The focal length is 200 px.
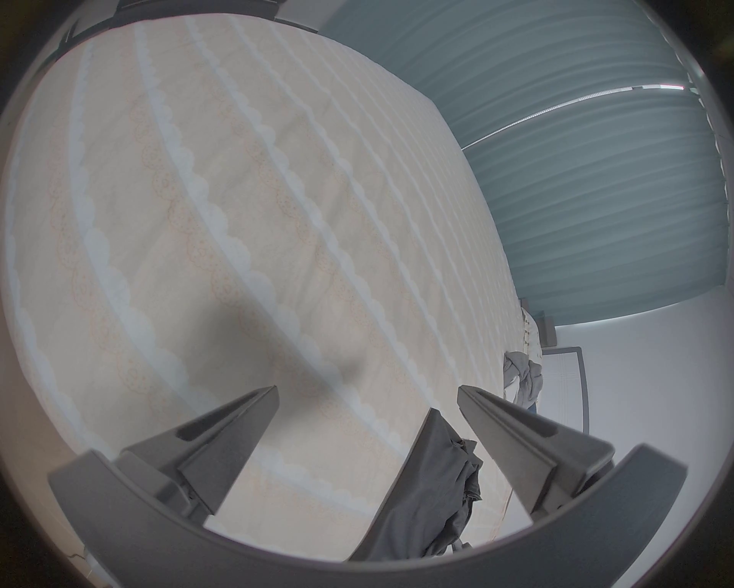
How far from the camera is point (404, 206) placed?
276 millimetres

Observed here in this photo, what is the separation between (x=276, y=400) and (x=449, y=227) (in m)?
0.423

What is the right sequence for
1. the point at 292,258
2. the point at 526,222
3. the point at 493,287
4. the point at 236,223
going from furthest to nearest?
the point at 526,222, the point at 493,287, the point at 292,258, the point at 236,223

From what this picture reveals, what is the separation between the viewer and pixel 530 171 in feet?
3.055

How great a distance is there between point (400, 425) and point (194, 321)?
0.707ft

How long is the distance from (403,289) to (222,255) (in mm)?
188

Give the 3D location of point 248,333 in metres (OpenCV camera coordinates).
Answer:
(-0.075, 0.025, 0.115)

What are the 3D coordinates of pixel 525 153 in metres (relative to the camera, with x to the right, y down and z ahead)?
(1.021, -0.904, 0.887)

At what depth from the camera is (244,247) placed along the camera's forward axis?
121 mm

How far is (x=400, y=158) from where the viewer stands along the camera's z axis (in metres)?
0.304

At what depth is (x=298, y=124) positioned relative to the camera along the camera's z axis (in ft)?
0.547

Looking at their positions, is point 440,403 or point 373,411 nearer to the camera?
point 373,411

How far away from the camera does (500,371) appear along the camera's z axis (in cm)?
52.9

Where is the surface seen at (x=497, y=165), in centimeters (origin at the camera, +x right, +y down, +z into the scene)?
(88.6, -86.7, 103.7)

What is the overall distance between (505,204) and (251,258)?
161.3cm

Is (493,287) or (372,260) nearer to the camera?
(372,260)

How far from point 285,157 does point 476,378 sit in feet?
1.589

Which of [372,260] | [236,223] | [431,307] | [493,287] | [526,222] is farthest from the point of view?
[526,222]

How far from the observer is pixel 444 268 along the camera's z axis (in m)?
0.331

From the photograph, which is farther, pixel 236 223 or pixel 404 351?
pixel 404 351

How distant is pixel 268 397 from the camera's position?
8.3 cm

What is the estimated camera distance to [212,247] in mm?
106

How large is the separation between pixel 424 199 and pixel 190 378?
0.389 metres
